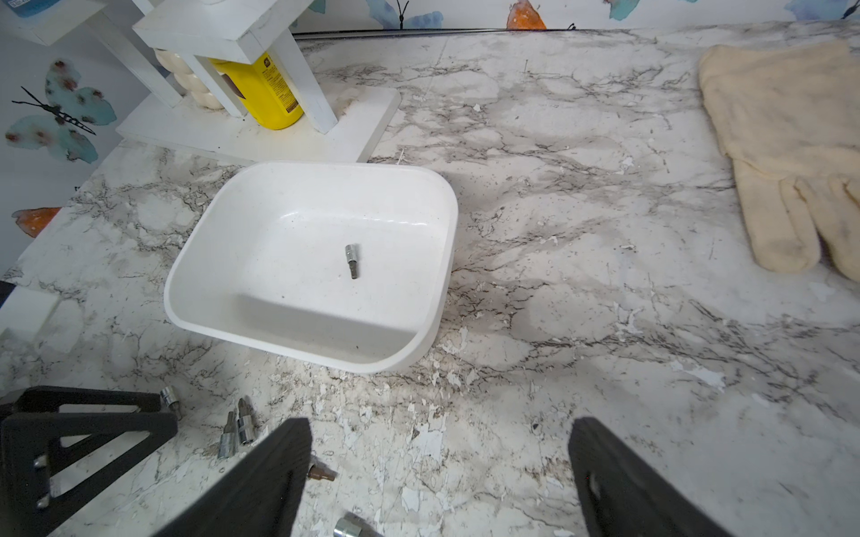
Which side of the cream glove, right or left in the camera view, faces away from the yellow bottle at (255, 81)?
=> Right
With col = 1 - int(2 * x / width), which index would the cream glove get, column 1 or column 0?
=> Column 0
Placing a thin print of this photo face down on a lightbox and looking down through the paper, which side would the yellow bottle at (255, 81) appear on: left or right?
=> Right
